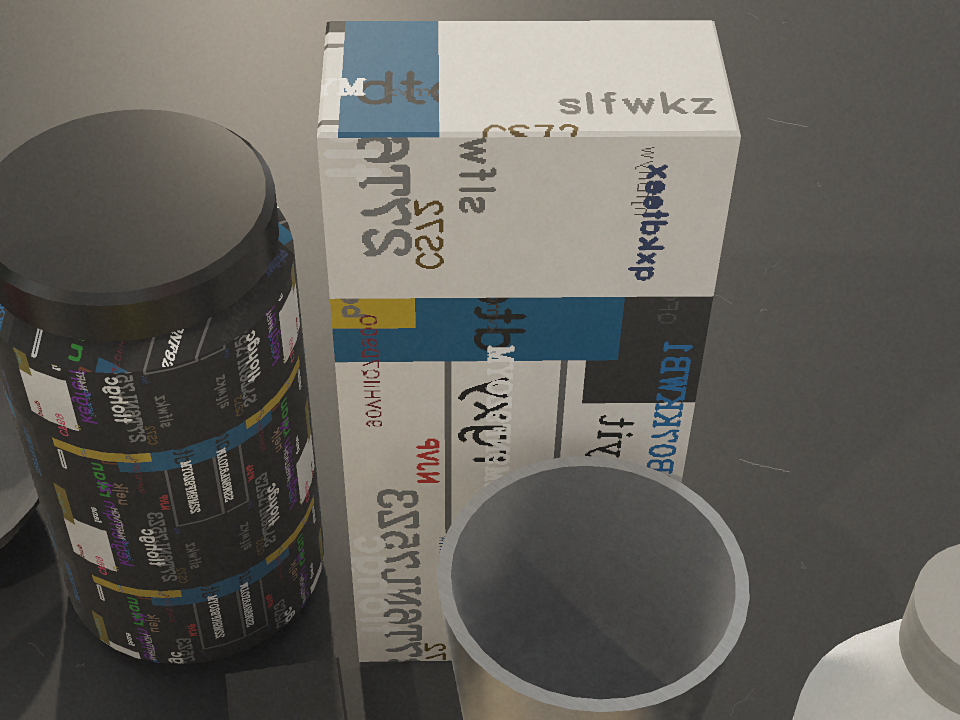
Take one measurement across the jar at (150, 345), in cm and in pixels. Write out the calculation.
Actual span ~ 15.5 cm
Opposite edges: (127, 110), (182, 663)
Apparent span = sqrt((182 - 127)**2 + (663 - 110)**2) = 556 px
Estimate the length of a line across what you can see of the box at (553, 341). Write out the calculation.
Actual span ~ 8.4 cm
Opposite edges: (333, 341), (705, 341)
Apparent span = 705 - 333 = 372 px
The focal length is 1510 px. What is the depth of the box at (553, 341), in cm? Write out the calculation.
Distance from the camera = focal length * actual span / apparent span = 1510 * 8.4 / 372 = 34.1 cm
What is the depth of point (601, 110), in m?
0.303
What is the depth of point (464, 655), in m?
0.323
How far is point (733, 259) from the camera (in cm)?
55.5
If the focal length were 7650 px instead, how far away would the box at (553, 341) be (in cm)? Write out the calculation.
Distance from the camera = focal length * actual span / apparent span = 7650 * 8.4 / 372 = 172.7 cm
